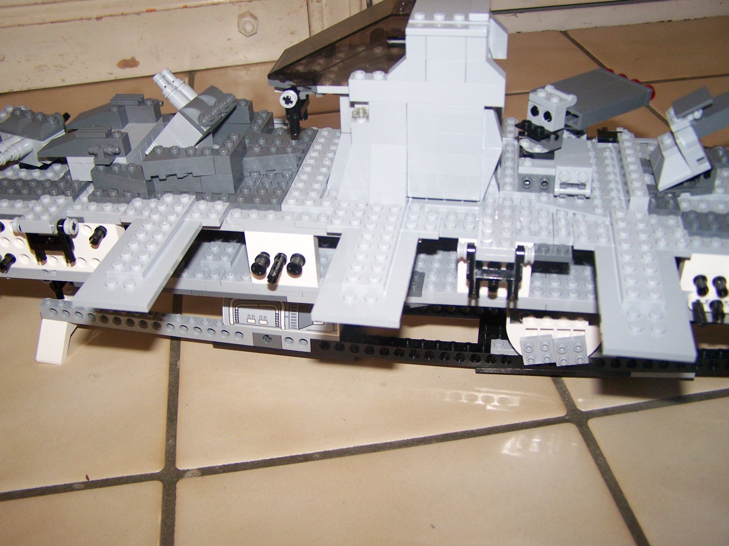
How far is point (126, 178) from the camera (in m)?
0.376
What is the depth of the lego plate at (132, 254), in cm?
33.5
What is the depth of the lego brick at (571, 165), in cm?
36.9
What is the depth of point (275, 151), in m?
0.387
